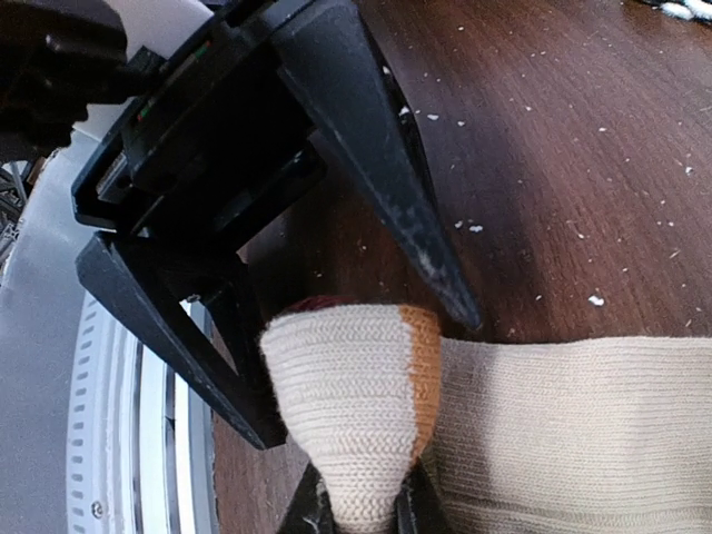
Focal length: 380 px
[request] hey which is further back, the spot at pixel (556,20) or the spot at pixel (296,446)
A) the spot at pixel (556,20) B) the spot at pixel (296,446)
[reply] A) the spot at pixel (556,20)
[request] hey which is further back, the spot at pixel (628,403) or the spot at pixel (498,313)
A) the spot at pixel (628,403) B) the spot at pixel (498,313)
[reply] B) the spot at pixel (498,313)
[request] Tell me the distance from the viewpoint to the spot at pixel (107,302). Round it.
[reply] 4 inches
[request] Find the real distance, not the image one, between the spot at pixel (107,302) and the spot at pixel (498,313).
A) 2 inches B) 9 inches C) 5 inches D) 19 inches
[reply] C) 5 inches
